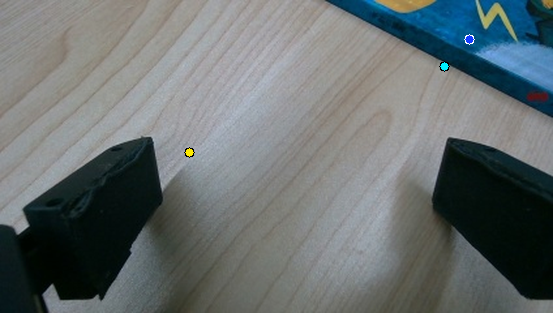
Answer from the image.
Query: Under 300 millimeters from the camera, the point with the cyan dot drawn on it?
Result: yes
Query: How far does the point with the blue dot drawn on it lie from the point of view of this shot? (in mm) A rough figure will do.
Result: approximately 116 millimeters
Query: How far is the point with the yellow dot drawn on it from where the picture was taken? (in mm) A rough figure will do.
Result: approximately 103 millimeters
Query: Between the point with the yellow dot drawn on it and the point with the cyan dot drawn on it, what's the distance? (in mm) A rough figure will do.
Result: approximately 110 millimeters
